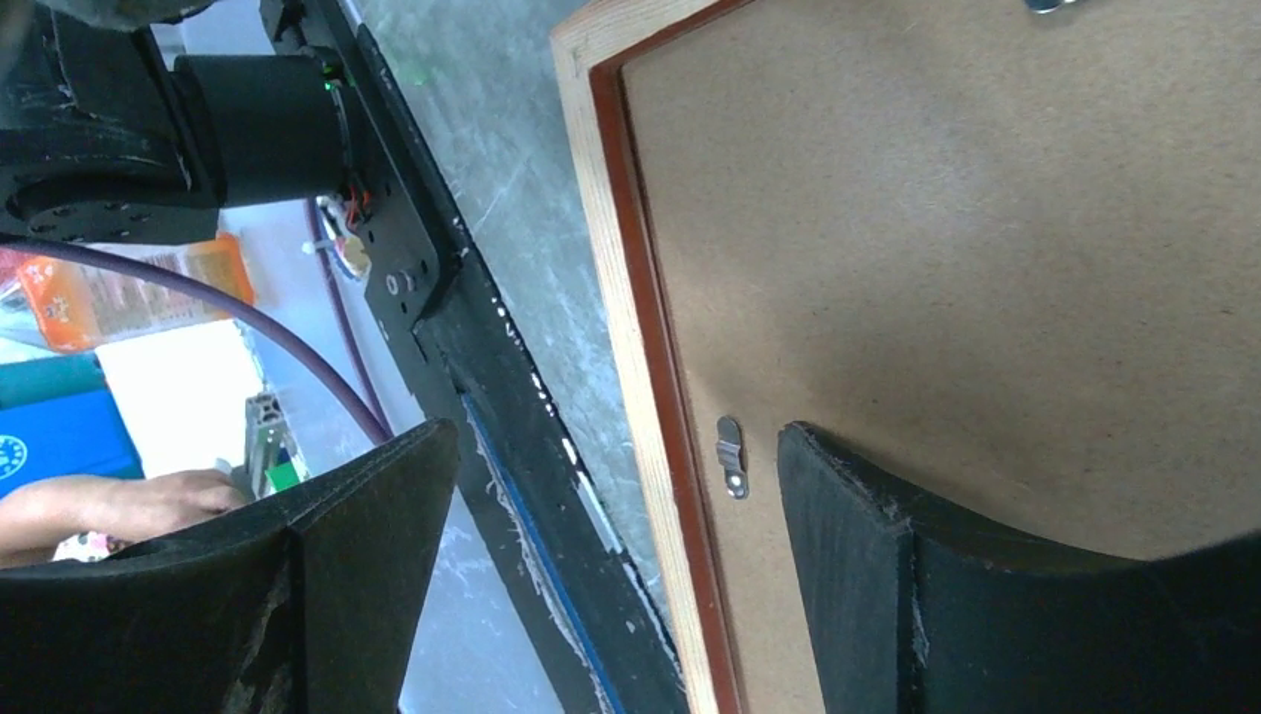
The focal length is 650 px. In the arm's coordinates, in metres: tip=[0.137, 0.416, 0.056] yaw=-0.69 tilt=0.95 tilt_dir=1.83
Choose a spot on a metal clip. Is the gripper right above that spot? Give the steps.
Metal clip: at (729, 427)
Where the gripper would land: (716, 394)
Offset right in the image ≈ 0.005 m
Offset up in the image ≈ -0.008 m
Image right, in the arm's axes = (cos(yaw), sin(yaw)) = (cos(-0.69), sin(-0.69)) = (0.771, -0.637)
Image up, in the arm's axes = (-sin(yaw), cos(yaw)) = (0.637, 0.771)
Move = offset right × image right + offset up × image up = 0.005 × (0.771, -0.637) + (-0.008) × (0.637, 0.771) = (-0.001, -0.009) m
Target = tip + move = (0.137, 0.416) + (-0.001, -0.009) = (0.136, 0.407) m
Distance to move = √((-0.001)² + (-0.009)²) = 0.009 m
Lined up (within 0.02 m)? 0.009 < 0.02, so yes
